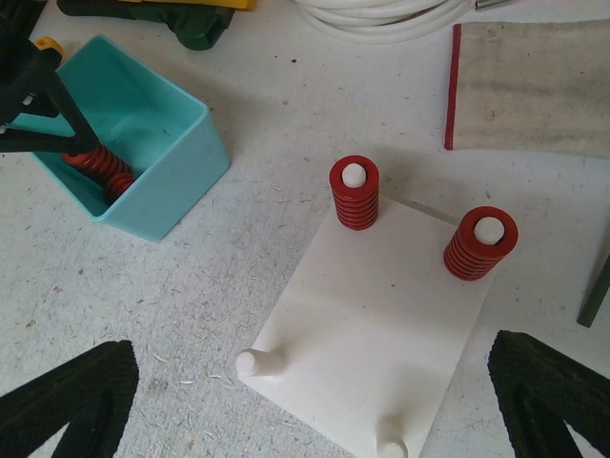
Estimate the extra distance from the camera to the spot at pixel (258, 391) compared with the spot at pixel (512, 338). Give it in mm. Use a full sentence. Compared with the spot at pixel (512, 338), the spot at pixel (258, 391) is farther from the lens by 155 millimetres.
How much farther than the spot at pixel (35, 419) is the spot at pixel (483, 322) from the camera (mm)? Use a full sentence. Taking the spot at pixel (35, 419) as the reference, the spot at pixel (483, 322) is farther away by 179 millimetres.
How far back is the spot at pixel (532, 82) relative to the spot at pixel (546, 371), as seen by the camera (mm)? Use a full sentence. The additional distance from the camera to the spot at pixel (532, 82), beyond the spot at pixel (546, 371), is 212 millimetres.
what's the real distance the spot at pixel (35, 419) to the spot at pixel (512, 338)
Give it in mm. Use a full sentence. Measured in 3D, the distance from the spot at pixel (35, 419) to the spot at pixel (512, 338) is 97 millimetres.
What distance separates the spot at pixel (188, 301) from the spot at pixel (483, 322) (mm)? Use a full sentence. The distance from the spot at pixel (188, 301) to the spot at pixel (483, 322) is 210 millimetres.
What is the distance between the camera and the spot at pixel (188, 301) (mm)? Use a full sentence. The spot at pixel (188, 301) is at a depth of 282 millimetres.
